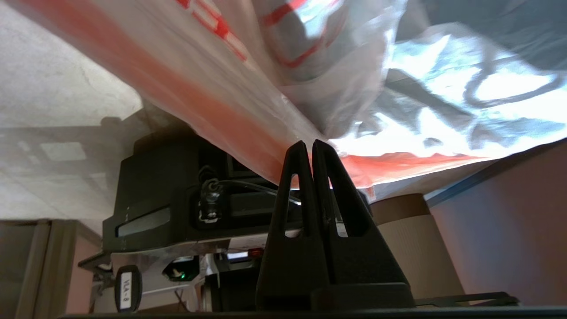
Does the spot at pixel <67, 274> lie farther from the camera than the spot at pixel <38, 193>?
A) No B) Yes
-> B
Give an estimate of the distance between the spot at pixel <126, 138> and the spot at pixel <46, 38>.
A) 45.2 centimeters B) 22.8 centimeters
-> B
I'd like the distance from the camera to the spot at pixel <462, 229>.
A) 74.4 centimeters B) 118.8 centimeters C) 46.6 centimeters D) 189.6 centimeters
-> B
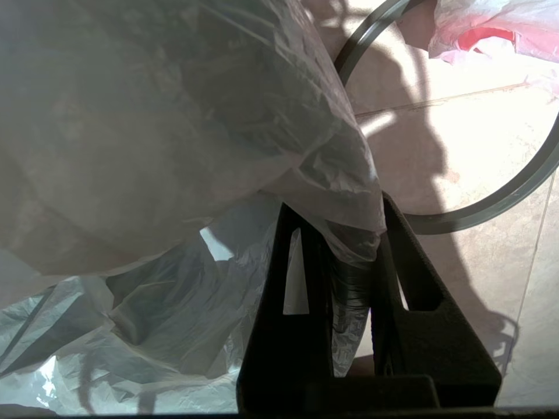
Does the spot at pixel <461, 231> lie farther from the camera than the spot at pixel <523, 112>?
A) Yes B) No
-> A
Give an estimate of the distance between the spot at pixel <544, 380> and the spot at pixel <461, 231>.
A) 18.7 centimeters B) 65.8 centimeters C) 43.3 centimeters D) 28.4 centimeters
-> C
I'd like the distance from the camera to the spot at pixel <535, 303>.
A) 6.1 centimeters B) 50.1 centimeters C) 24.9 centimeters D) 12.3 centimeters
-> B
